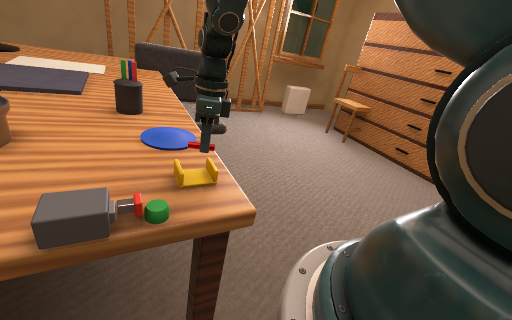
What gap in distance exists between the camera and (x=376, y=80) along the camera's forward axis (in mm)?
3193

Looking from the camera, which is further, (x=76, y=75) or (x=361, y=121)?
(x=361, y=121)

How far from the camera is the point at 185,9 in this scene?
3.234m

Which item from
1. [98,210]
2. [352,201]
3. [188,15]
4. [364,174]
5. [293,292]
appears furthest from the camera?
[188,15]

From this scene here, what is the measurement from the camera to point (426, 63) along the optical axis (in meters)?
2.663

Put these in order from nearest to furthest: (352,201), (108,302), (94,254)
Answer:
(94,254), (108,302), (352,201)

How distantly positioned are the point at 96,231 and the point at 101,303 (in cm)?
85.9

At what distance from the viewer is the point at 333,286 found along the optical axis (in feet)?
0.487

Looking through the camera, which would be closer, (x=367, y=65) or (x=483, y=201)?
(x=483, y=201)

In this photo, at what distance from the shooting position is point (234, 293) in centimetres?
111.6

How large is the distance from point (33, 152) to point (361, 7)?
5.237m

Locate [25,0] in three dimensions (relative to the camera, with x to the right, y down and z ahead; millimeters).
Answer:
(-2486, -1720, 2546)

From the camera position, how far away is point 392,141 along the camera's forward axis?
10.010 ft

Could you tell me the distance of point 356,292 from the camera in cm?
13.2

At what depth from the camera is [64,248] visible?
0.360 metres

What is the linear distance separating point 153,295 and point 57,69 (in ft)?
3.817

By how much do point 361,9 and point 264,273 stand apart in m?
4.884

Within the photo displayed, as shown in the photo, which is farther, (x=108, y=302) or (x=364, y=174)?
(x=364, y=174)

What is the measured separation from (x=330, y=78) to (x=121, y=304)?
508.0 centimetres

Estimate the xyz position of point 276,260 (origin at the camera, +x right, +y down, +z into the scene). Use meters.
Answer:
(0.116, 0.567, 1.333)

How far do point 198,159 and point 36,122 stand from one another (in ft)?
1.579

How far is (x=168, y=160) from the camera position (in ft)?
2.082

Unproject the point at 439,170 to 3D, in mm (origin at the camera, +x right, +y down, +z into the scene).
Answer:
(79, 5, 102)
